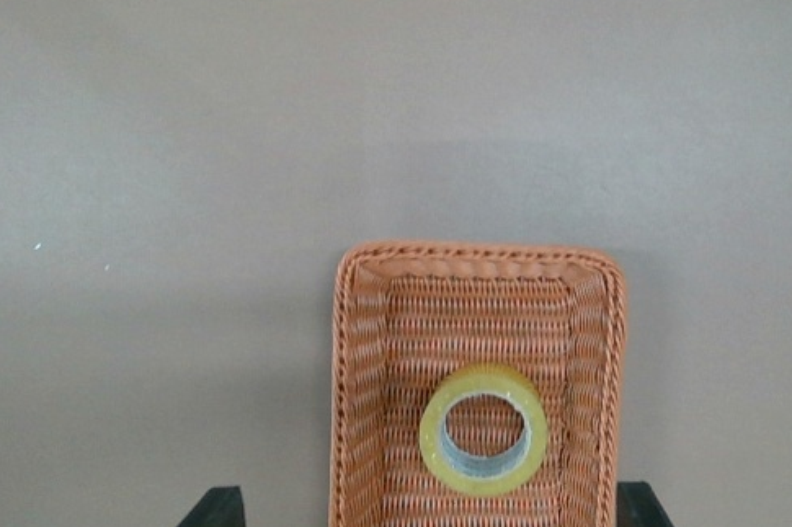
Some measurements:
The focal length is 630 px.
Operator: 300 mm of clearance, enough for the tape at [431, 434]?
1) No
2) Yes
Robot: 2) Yes
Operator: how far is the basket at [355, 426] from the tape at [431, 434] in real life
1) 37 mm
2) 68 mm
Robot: 2) 68 mm
